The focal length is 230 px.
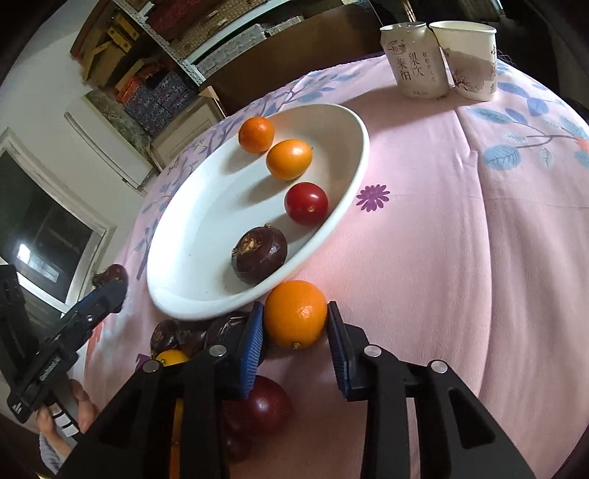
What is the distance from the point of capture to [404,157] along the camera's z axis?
0.505ft

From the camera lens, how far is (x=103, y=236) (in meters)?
1.014

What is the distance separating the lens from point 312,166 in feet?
0.639

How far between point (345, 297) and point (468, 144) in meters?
0.153

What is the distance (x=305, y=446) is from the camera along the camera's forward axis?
91 mm

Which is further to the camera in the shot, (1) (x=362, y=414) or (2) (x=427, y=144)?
(2) (x=427, y=144)

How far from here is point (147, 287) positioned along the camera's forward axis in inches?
10.52

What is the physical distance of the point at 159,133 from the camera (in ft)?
3.904

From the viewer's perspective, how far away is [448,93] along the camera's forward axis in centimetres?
16.2

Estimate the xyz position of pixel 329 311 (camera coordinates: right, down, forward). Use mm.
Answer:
(17, 30, 110)

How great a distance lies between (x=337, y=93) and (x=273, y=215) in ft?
0.773

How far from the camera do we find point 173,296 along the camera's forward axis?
171 millimetres

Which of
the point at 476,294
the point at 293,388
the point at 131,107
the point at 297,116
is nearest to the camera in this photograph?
the point at 476,294

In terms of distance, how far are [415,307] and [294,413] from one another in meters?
0.089

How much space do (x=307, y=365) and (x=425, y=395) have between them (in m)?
0.072

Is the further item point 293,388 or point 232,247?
point 232,247

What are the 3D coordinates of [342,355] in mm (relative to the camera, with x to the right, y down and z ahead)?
(18, 39, 78)

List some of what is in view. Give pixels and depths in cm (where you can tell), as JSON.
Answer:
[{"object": "paper cup", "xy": [468, 59]}, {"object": "small orange", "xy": [295, 313], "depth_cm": 10.3}, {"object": "drink can", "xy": [413, 61]}]
